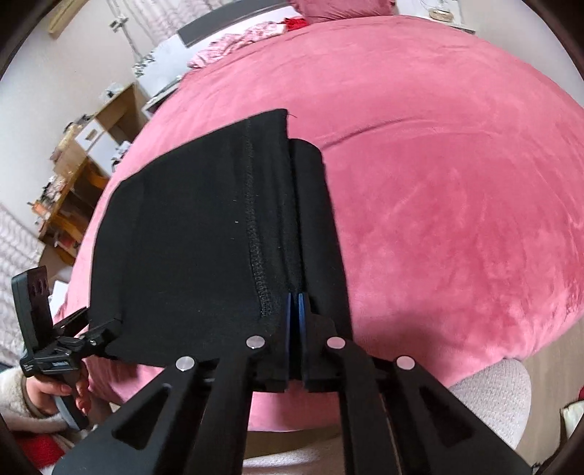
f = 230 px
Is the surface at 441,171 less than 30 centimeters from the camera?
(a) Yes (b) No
(a)
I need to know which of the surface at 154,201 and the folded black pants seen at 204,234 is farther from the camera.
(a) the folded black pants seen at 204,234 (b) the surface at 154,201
(b)
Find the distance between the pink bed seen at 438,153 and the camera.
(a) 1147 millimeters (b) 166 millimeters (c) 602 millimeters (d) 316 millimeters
(b)
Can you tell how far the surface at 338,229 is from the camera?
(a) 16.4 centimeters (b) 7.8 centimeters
(a)
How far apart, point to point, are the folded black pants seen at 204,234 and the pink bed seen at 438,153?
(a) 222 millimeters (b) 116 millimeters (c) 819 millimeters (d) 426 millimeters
(a)
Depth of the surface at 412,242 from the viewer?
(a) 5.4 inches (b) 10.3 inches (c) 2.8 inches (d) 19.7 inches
(a)
